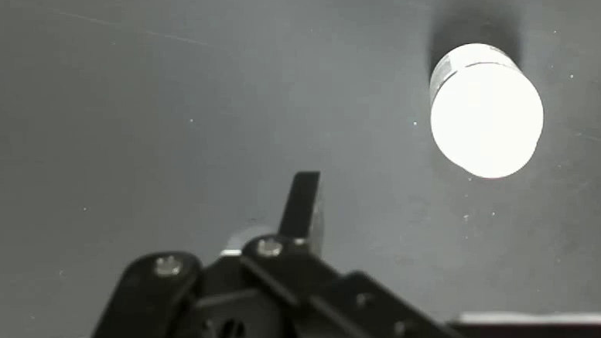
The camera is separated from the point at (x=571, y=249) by 37 centimetres.
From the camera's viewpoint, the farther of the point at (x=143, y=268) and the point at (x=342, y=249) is the point at (x=342, y=249).
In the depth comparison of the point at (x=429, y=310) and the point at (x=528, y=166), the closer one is the point at (x=528, y=166).
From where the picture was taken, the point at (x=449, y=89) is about 28 centimetres away.
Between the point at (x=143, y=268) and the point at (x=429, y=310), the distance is 34 centimetres.
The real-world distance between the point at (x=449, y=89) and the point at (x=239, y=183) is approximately 18 centimetres.
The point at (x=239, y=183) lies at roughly 40 centimetres from the camera.
